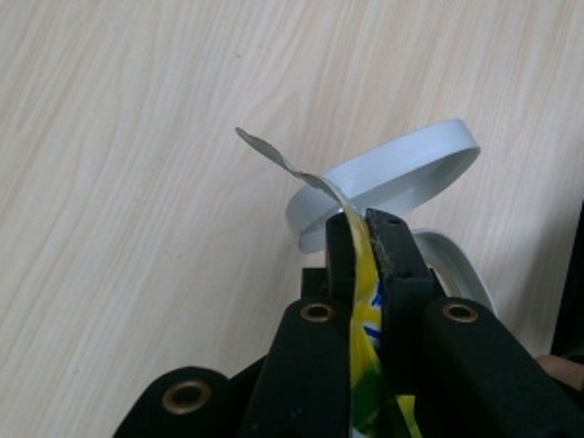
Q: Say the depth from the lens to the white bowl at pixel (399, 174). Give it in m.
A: 0.128 m
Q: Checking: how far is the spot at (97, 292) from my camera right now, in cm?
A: 30.4 cm
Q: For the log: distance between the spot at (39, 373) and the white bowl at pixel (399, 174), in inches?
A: 11.4 in
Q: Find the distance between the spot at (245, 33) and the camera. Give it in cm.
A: 33.7 cm
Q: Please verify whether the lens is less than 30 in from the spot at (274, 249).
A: yes
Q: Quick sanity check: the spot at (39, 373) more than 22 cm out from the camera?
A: yes
